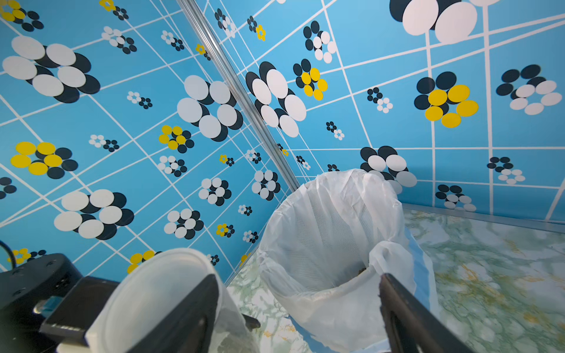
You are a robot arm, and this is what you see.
[INFO] the white bag located at [334, 231] L-R distance from jaws: 9.2 centimeters right
[INFO] forward gap from fingertips along the gripper's pointing direction to the white bag located at [334, 231]: 29.1 centimeters
